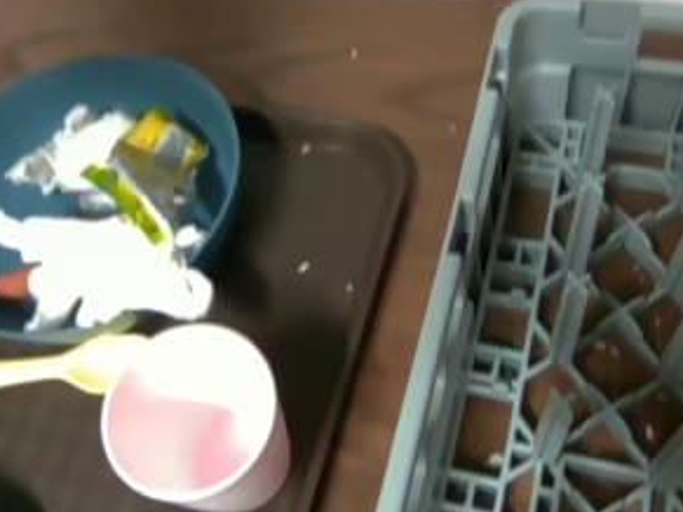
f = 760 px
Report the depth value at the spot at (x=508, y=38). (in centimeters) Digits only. 38.5
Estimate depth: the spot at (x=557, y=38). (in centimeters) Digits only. 40.6
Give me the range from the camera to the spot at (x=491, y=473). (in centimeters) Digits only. 36.7
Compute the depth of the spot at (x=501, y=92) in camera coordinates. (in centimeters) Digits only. 38.5
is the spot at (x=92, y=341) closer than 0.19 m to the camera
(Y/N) N
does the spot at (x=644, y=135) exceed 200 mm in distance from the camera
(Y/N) Y
